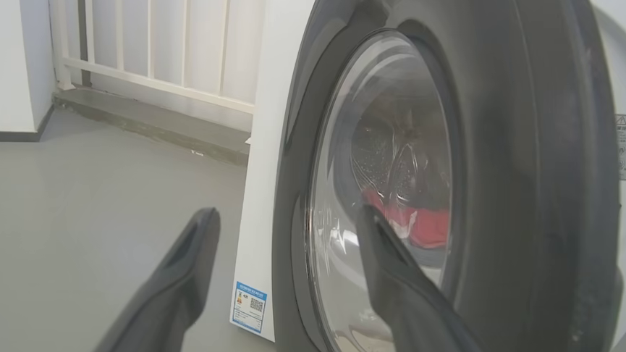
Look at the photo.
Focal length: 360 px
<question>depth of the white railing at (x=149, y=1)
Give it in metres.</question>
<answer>1.163</answer>
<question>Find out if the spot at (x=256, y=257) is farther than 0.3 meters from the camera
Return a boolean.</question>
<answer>True</answer>
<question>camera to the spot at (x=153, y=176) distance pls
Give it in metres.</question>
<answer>1.206</answer>
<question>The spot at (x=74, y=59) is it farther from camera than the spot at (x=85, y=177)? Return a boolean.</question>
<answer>True</answer>
